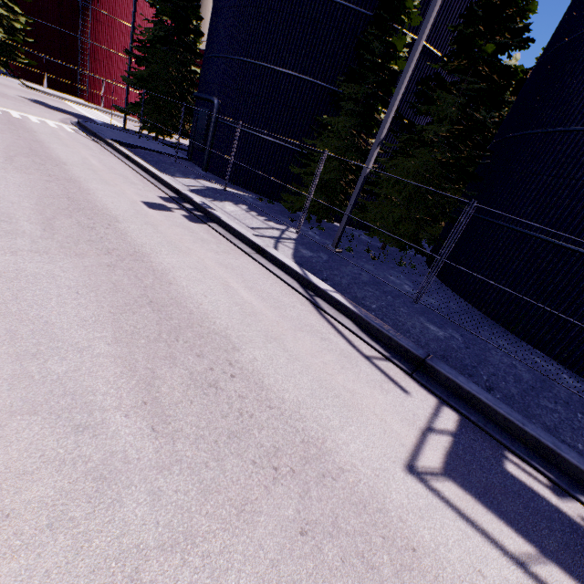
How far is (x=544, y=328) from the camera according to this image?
8.67m

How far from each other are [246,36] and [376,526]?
19.8 metres

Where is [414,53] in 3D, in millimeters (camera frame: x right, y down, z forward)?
(3635, -7067, 8648)

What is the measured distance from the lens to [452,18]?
45.2ft

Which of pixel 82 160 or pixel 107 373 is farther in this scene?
pixel 82 160

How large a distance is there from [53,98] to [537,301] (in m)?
39.8

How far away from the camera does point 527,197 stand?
9711 mm

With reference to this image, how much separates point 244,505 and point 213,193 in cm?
1330

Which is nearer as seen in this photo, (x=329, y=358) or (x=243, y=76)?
(x=329, y=358)

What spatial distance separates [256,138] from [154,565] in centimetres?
1733

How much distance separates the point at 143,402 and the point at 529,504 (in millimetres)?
4793

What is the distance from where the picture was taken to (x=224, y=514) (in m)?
2.45

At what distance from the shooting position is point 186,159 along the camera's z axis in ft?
63.7

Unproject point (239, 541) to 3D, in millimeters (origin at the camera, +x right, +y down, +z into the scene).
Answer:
(-417, 1983, 2320)

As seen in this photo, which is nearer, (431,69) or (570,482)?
(570,482)

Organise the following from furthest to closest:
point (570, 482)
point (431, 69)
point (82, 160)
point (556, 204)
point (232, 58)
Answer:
point (232, 58)
point (431, 69)
point (82, 160)
point (556, 204)
point (570, 482)

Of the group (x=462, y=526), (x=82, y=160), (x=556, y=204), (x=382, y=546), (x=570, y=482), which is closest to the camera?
(x=382, y=546)

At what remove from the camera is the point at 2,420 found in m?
2.51

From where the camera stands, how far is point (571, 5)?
11.1 m

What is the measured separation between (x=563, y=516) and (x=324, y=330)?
402 cm

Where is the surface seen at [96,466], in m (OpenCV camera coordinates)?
(-1.64, 1.46, 2.44)

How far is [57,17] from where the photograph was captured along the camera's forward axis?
3097 cm

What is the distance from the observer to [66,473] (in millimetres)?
2336
